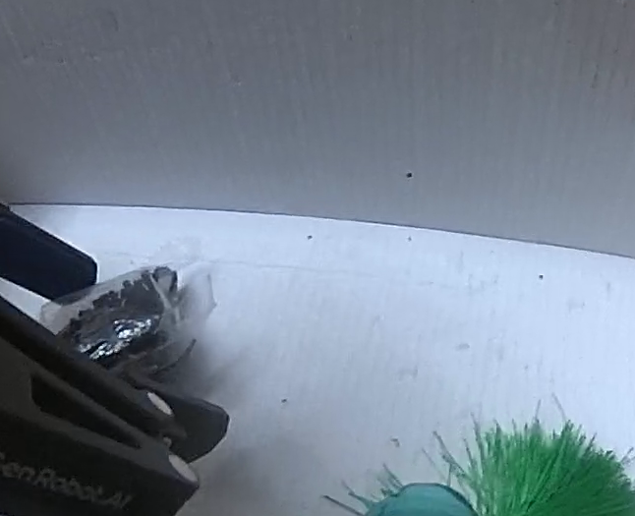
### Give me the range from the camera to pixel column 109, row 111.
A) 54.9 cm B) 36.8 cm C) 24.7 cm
C) 24.7 cm

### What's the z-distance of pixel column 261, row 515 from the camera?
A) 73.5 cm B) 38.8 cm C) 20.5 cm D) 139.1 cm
C) 20.5 cm

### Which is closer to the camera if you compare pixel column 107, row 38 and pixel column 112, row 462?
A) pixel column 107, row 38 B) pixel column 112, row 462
B) pixel column 112, row 462

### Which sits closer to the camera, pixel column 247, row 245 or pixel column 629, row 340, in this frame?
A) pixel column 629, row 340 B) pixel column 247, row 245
A) pixel column 629, row 340

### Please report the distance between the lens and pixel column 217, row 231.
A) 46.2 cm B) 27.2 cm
B) 27.2 cm

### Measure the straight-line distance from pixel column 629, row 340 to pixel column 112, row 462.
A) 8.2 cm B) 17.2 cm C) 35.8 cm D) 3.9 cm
B) 17.2 cm

